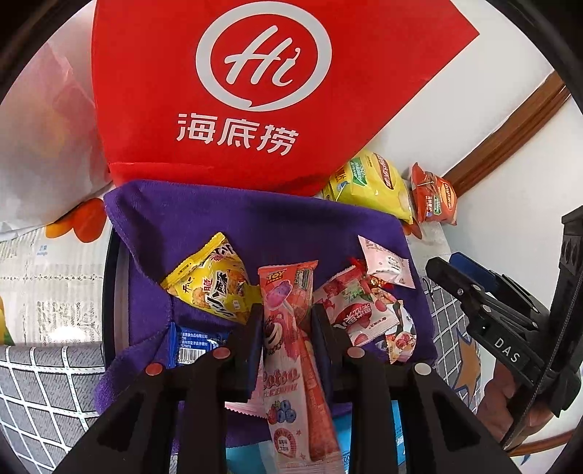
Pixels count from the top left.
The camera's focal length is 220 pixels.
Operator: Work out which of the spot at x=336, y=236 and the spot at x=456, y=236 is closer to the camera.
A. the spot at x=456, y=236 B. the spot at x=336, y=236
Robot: B.
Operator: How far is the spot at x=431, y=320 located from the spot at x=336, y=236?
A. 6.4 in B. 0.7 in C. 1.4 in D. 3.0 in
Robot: A.
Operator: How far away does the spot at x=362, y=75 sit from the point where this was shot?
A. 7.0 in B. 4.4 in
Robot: B.
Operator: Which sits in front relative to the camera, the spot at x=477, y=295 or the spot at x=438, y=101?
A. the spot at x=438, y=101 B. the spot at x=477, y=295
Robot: B.
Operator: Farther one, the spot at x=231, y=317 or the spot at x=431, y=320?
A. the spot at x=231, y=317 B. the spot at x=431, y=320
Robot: B.
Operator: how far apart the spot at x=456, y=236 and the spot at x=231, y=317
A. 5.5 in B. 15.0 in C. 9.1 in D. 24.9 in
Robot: D.
